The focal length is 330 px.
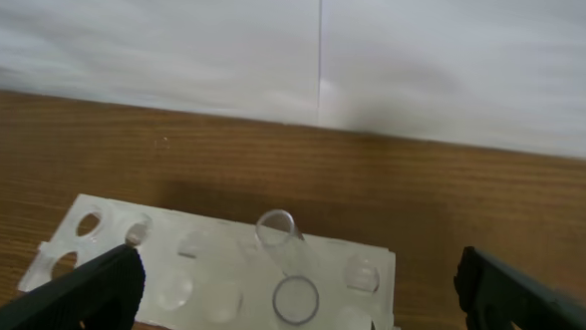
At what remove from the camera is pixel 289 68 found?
10.78 inches

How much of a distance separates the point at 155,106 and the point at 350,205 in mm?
233

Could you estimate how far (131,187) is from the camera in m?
0.302

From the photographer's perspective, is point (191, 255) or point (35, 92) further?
point (35, 92)

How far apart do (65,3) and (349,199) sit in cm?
28.2

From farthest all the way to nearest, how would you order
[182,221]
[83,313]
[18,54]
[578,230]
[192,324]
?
[18,54]
[578,230]
[182,221]
[192,324]
[83,313]

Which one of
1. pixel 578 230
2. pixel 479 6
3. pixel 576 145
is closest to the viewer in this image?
pixel 479 6

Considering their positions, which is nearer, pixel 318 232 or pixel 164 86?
pixel 318 232

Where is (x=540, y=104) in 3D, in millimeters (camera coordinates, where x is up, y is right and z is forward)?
(49, 198, 255)

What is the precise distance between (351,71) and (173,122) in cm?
19.2

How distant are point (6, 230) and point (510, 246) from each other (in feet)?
1.385

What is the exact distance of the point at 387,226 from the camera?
0.880ft

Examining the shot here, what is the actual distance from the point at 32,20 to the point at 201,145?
0.580 feet

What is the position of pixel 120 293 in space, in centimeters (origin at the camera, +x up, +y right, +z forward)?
(-3.5, -4.6, 8.8)

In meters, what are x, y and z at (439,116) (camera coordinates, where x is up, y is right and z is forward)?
(0.043, 0.130, 0.286)

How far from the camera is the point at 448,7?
0.207 metres

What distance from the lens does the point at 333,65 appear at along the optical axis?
0.262m

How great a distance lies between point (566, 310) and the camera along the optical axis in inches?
2.47

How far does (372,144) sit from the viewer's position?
31.4cm

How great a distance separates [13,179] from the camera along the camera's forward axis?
31.4 centimetres

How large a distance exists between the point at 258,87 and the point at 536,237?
264mm

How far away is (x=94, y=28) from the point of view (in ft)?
0.915

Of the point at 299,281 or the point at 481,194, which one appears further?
the point at 481,194
